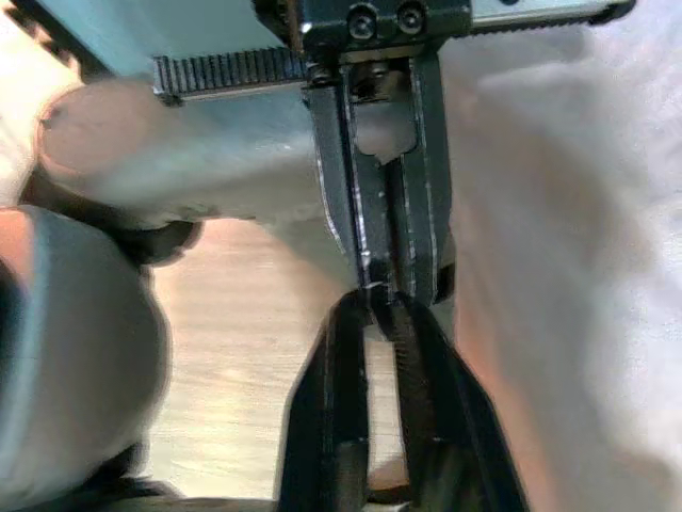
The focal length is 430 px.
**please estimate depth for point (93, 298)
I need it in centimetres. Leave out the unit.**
15.8

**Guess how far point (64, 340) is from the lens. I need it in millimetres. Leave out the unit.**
143

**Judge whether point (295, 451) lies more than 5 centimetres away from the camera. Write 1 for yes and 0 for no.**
1

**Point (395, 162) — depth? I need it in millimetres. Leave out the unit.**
104

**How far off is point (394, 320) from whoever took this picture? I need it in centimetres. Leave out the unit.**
9.2

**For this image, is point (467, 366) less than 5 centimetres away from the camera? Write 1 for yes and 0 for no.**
0

